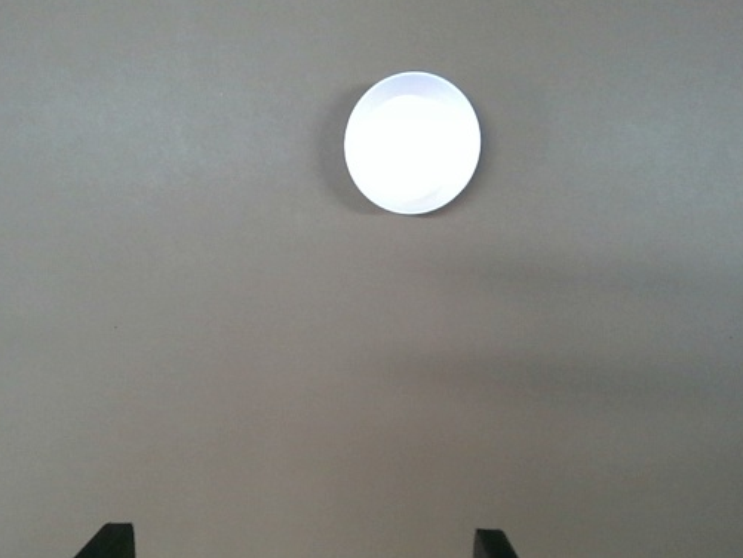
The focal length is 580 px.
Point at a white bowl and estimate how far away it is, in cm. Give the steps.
Position in the image: (414, 137)
Edges: (412, 71), (412, 214)
Size in the image = 214 - 71 = 143 px
Real size ~ 12.6 cm
Depth = focal length * real size / size in the image = 580 * 12.6 / 143 = 51.1 cm
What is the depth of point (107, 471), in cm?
64.6
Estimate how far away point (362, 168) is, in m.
0.544
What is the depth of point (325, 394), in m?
0.613
